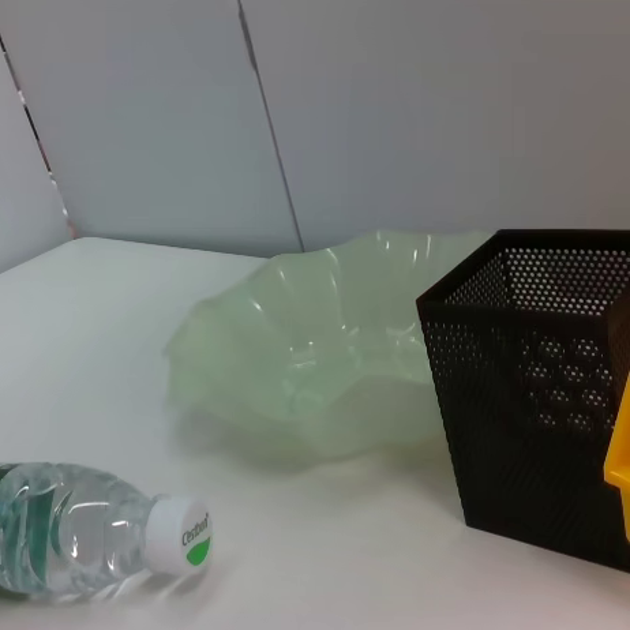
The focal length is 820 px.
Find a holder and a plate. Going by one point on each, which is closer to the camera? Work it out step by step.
Holder: pixel (536, 397), depth ~ 30.3 cm
Plate: pixel (332, 371), depth ~ 52.0 cm
Depths: 30.3 < 52.0
Closer to the camera: holder
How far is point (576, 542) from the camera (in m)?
0.321
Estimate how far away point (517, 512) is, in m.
0.334
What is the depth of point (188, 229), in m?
0.847
